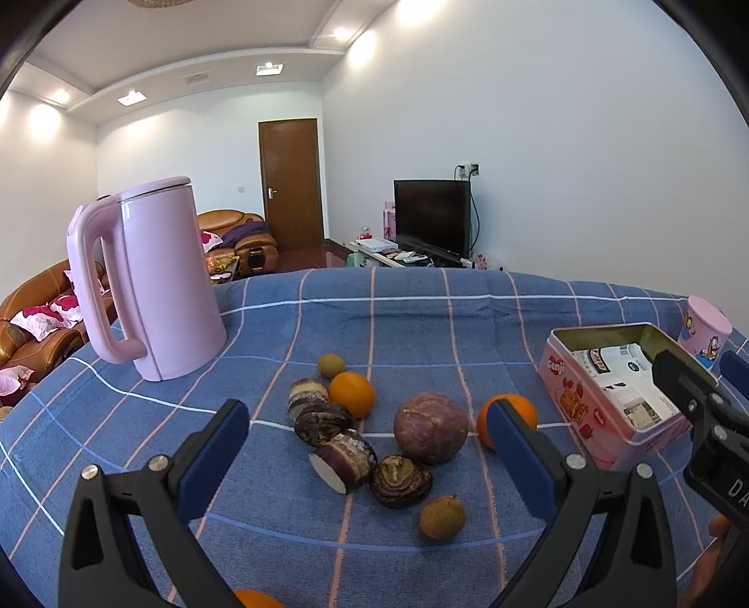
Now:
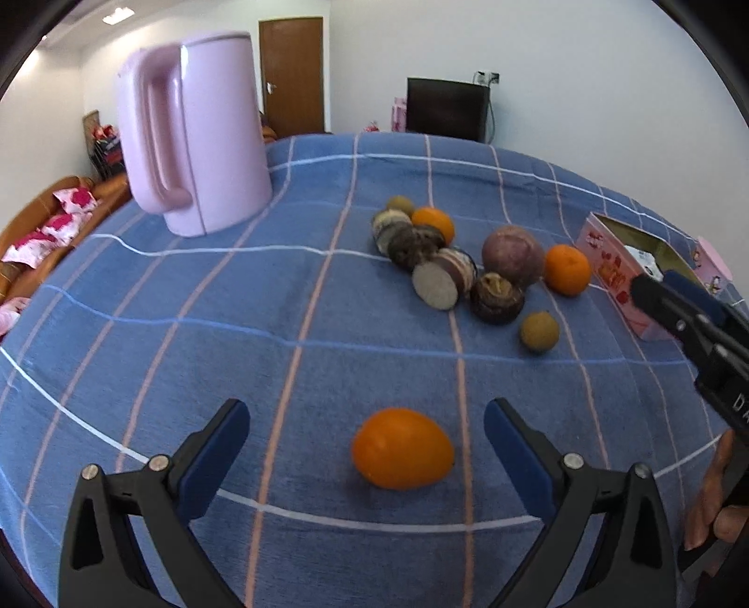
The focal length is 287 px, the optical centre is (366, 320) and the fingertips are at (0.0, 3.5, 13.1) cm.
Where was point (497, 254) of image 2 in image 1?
[402, 433]
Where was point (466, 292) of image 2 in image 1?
[360, 480]
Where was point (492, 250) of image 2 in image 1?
[399, 428]
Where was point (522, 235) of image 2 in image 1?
[430, 411]
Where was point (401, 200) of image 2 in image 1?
[330, 359]
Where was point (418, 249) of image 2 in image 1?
[319, 432]
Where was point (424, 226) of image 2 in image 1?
[327, 406]
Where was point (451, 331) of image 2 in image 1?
[342, 517]
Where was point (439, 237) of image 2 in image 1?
[340, 417]
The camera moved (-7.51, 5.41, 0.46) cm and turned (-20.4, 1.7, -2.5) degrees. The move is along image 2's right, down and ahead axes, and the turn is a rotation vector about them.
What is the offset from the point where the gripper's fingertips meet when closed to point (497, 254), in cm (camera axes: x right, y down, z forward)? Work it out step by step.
Same point in image 1: (402, 433)
Lens distortion: too large to triangulate
Depth: about 18.0 cm
Right of the camera: about 9.1 cm
Down from the camera: about -4.6 cm
Offset = (right, down, depth) - fingertips = (9.1, -4.6, 18.0) - (0.0, 3.5, 13.1) = (9.1, -8.1, 4.9) cm
Between the fingers? no
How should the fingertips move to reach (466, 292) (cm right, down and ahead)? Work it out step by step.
Same point in image 1: (360, 480)
Lens distortion: significant, but it mostly cancels in the depth
Corrected for the turn = (360, 480) rotated by (20.4, -1.7, 2.5) degrees = (348, 364)
Parallax in x = 348 - 466 = -118 px
Pixels from centre = 348 - 366 = -18 px
Depth = (focal length * move right - pixels from centre * move ahead) / parallax = (287 * (-7.51) - (-18) * 0.46) / (-118) = (-2155.37 - (-8.28)) / (-118) = -2147.09 / (-118) = 18.2 cm
Right of the camera: about 6.7 cm
Down from the camera: about -1.8 cm
Offset = (right, down, depth) - fingertips = (6.7, -1.8, 18.2) - (0.0, 3.5, 13.1) = (6.7, -5.3, 5.1) cm
Between the fingers? no
